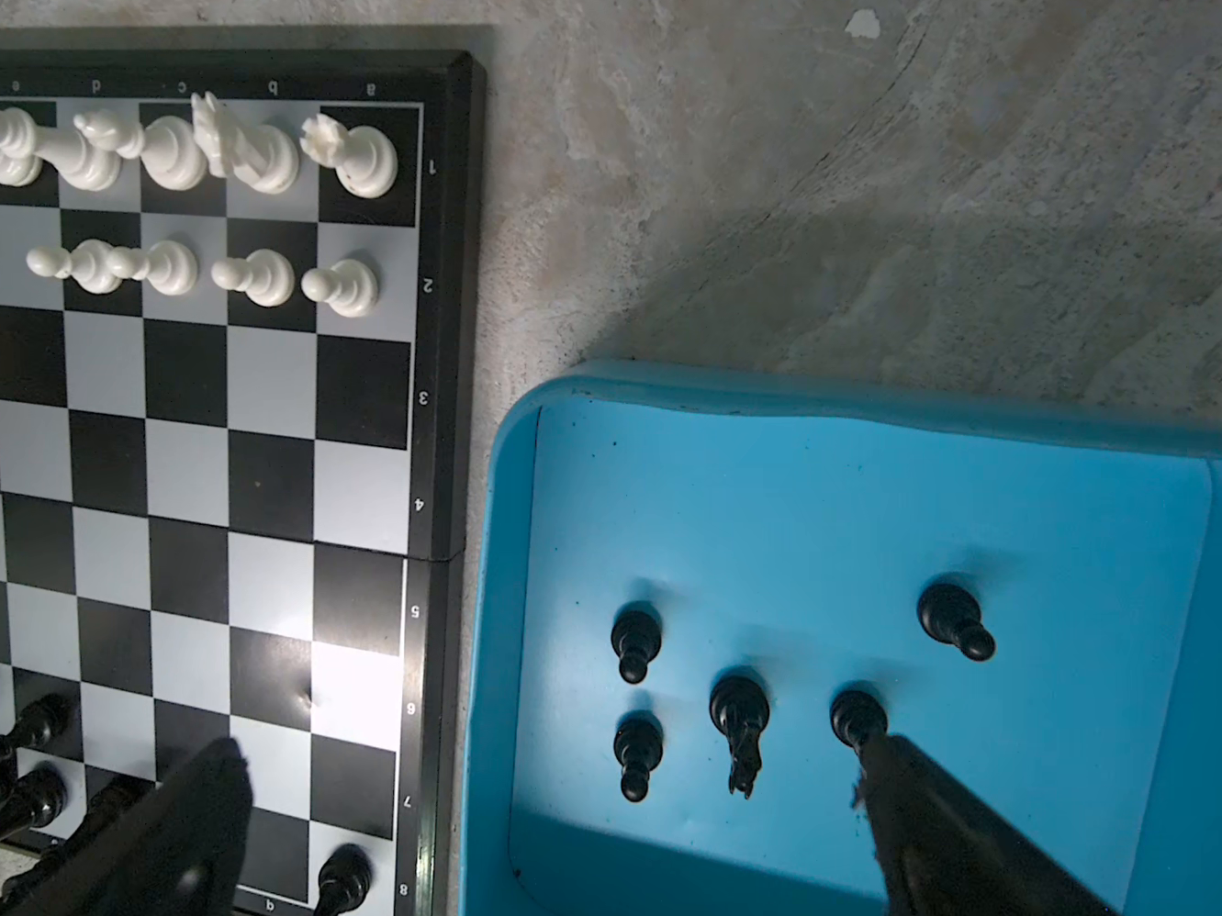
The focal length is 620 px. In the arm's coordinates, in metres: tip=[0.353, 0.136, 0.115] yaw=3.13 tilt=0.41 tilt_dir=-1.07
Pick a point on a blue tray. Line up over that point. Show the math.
Blue tray: pixel (1180, 727)
Spot straight below the gripper: (614, 550)
Gap right in the picture ≈ 0.153 m
Gap up in the picture ≈ -0.035 m
Picture right, in the arm's axes = (cos(yaw), sin(yaw)) = (cos(3.13), sin(3.13)) = (-1.000, 0.012)
Picture up, in the arm's axes = (-sin(yaw), cos(yaw)) = (-0.012, -1.000)
Move = gap right · picture right + gap up · picture up = 0.153 · (-1.000, 0.012) + (-0.035) · (-0.012, -1.000) = (-0.153, 0.037) m
Target = tip + move = (0.353, 0.136) + (-0.153, 0.037) = (0.200, 0.173) m
Length of the move = √((-0.153)² + 0.037²) = 0.157 m
Lined up before the move (within 0.02 m)? 0.157 ≥ 0.02, so no
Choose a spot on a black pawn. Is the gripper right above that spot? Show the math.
Black pawn: pixel (947, 604)
Spot straight below the gripper: (614, 550)
Gap right in the picture ≈ 0.093 m
Gap up in the picture ≈ -0.007 m
Picture right, in the arm's axes = (cos(yaw), sin(yaw)) = (cos(3.13), sin(3.13)) = (-1.000, 0.012)
Picture up, in the arm's axes = (-sin(yaw), cos(yaw)) = (-0.012, -1.000)
Move = gap right · picture right + gap up · picture up = 0.093 · (-1.000, 0.012) + (-0.007) · (-0.012, -1.000) = (-0.093, 0.008) m
Target = tip + move = (0.353, 0.136) + (-0.093, 0.008) = (0.260, 0.144) m
Length of the move = √((-0.093)² + 0.008²) = 0.093 m
Lined up (within 0.02 m)? 0.093 ≥ 0.02, so no
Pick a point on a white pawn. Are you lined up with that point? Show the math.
White pawn: pixel (341, 286)
Spot straight below the gripper: (614, 550)
Gap right in the picture ≈ -0.074 m
Gap up in the picture ≈ 0.076 m
Picture right, in the arm's axes = (cos(yaw), sin(yaw)) = (cos(3.13), sin(3.13)) = (-1.000, 0.012)
Picture up, in the arm's axes = (-sin(yaw), cos(yaw)) = (-0.012, -1.000)
Move = gap right · picture right + gap up · picture up = -0.074 · (-1.000, 0.012) + 0.076 · (-0.012, -1.000) = (0.073, -0.077) m
Target = tip + move = (0.353, 0.136) + (0.073, -0.077) = (0.426, 0.059) m
Length of the move = √(0.073² + (-0.077)²) = 0.106 m
Lined up (within 0.02 m)? 0.106 ≥ 0.02, so no
